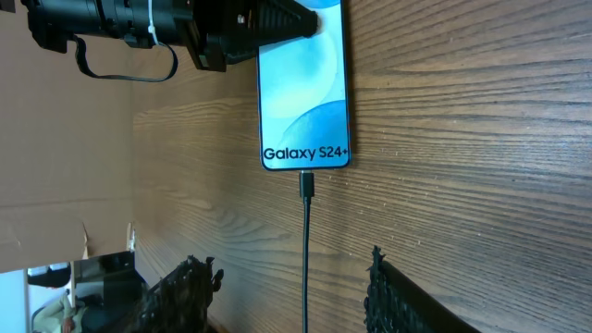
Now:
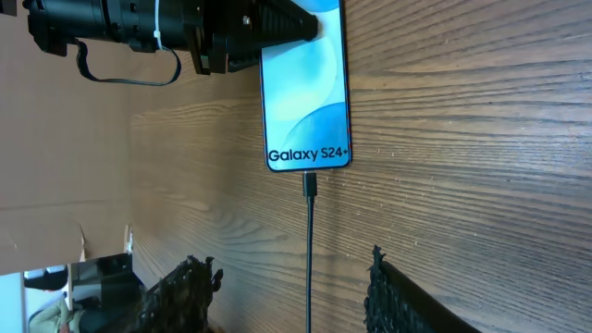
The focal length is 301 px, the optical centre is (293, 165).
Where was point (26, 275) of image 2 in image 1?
[29, 272]
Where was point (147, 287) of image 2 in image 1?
[149, 285]
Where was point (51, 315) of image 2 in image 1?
[54, 312]
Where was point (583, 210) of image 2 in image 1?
[589, 210]
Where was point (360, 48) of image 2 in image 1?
[364, 47]
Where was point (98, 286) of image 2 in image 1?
[101, 283]
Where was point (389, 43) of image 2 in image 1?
[393, 41]
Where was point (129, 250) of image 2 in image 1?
[131, 248]
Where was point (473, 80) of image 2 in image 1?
[478, 79]
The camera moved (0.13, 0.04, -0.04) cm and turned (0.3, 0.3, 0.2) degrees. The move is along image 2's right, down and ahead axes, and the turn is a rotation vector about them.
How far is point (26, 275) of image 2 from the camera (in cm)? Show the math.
In image 1: (29, 272)
Lens distortion: small
With the camera's turn undone = (29, 272) rotated by (-0.3, -0.3, -0.2) degrees = (26, 275)
Disparity in x = 26 - 26 = 0 px, too small to triangulate
Depth by eye ≈ 99.0 cm
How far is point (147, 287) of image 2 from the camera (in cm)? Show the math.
In image 1: (149, 285)
Lens distortion: small
With the camera's turn undone = (149, 285) rotated by (-0.3, -0.3, -0.2) degrees = (147, 288)
Disparity in y = 288 - 287 = 1 px, too small to triangulate
Depth by eye ≈ 71.4 cm
